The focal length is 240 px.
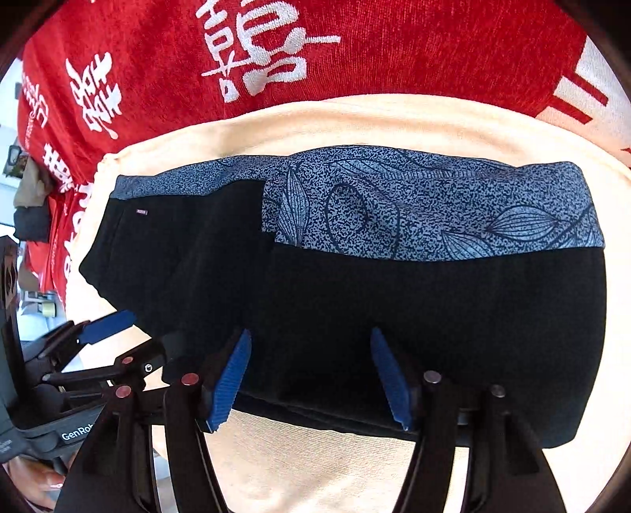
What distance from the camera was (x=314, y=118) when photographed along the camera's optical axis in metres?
0.19

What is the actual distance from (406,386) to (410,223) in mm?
83

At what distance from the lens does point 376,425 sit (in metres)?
0.11

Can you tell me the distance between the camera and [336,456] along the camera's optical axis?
134 millimetres

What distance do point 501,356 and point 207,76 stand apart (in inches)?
13.94

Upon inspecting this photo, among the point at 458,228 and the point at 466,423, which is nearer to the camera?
the point at 466,423

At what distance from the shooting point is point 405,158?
0.14 metres

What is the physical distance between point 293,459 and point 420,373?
138mm

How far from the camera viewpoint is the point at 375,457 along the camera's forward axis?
0.12 meters

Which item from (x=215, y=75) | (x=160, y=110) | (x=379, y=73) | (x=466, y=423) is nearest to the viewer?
(x=466, y=423)

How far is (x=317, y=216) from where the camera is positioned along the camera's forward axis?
144mm

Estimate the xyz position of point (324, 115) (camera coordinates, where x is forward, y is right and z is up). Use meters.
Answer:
(0.183, 0.013, 0.135)

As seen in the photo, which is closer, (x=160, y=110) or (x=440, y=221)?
(x=440, y=221)

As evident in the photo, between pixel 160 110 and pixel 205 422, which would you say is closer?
pixel 205 422

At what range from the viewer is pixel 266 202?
0.558 feet

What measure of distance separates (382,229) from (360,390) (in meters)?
0.09

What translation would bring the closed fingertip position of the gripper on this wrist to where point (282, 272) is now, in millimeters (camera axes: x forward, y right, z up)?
(21, -18, 34)

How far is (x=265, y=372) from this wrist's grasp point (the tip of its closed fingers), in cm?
3.7

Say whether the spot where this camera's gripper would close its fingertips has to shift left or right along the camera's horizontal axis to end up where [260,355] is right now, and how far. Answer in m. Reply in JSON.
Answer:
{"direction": "left", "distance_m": 0.031}

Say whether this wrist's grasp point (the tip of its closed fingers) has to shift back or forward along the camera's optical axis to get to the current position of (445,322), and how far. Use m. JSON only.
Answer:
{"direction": "back", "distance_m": 0.024}

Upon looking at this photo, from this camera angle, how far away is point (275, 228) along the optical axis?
0.16m

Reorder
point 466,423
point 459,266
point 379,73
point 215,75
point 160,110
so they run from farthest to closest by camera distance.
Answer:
1. point 160,110
2. point 215,75
3. point 379,73
4. point 459,266
5. point 466,423

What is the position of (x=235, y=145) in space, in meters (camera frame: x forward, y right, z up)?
(0.237, -0.083, 0.138)

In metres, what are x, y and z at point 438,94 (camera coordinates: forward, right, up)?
(0.139, 0.106, 0.144)

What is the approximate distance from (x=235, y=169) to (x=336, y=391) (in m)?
0.19

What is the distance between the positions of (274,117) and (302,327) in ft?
0.62

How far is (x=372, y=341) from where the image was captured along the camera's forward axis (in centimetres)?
11.1
